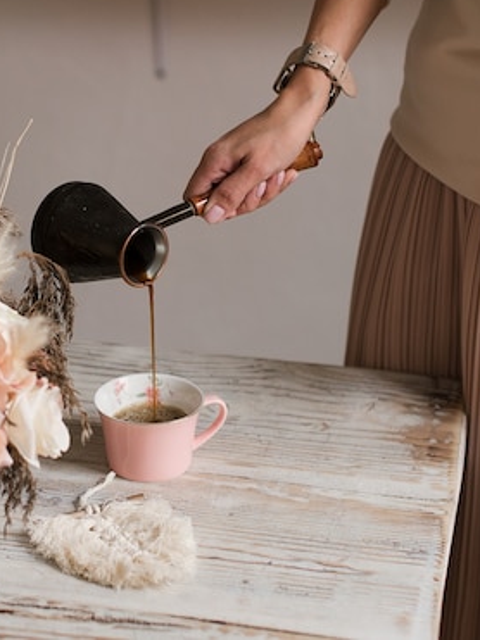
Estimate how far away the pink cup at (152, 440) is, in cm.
122.9
